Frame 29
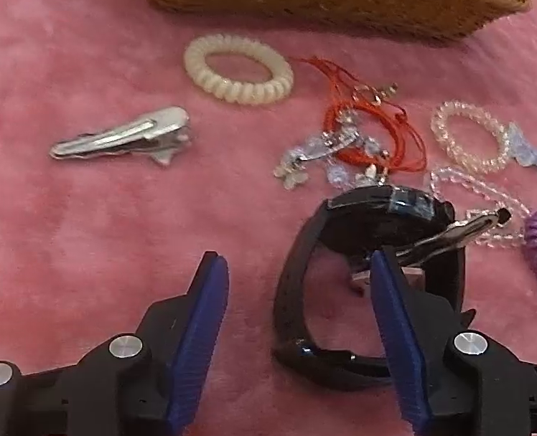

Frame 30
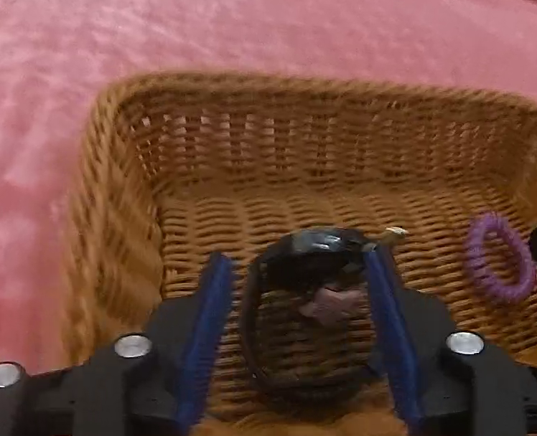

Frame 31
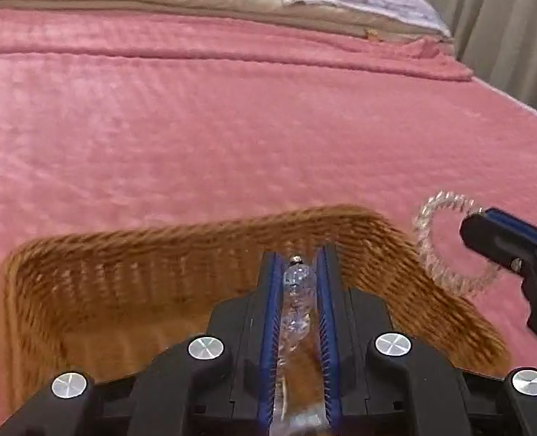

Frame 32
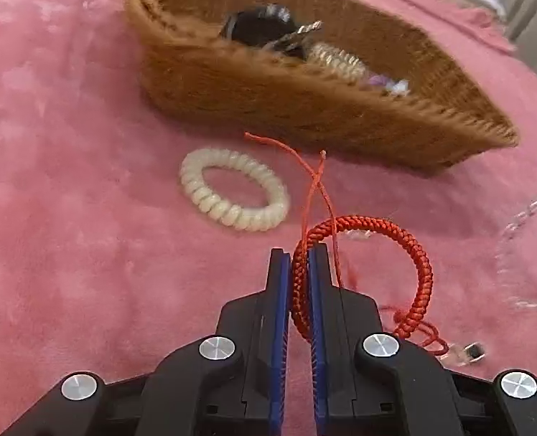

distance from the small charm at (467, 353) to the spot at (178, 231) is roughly 150 millimetres
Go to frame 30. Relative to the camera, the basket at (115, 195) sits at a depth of 169 millimetres.
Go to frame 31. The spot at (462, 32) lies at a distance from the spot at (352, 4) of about 1160 millimetres.
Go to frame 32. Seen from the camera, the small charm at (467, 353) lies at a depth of 198 millimetres.
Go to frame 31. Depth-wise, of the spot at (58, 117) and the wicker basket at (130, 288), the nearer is the wicker basket at (130, 288).
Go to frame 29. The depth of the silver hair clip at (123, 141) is 161 millimetres.
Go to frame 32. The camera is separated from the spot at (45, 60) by 216 millimetres.
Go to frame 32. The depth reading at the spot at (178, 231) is 180 millimetres.
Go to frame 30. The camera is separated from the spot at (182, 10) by 406 millimetres.
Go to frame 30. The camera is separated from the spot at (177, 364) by 83 millimetres.
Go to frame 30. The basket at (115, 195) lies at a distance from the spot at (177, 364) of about 103 millimetres.
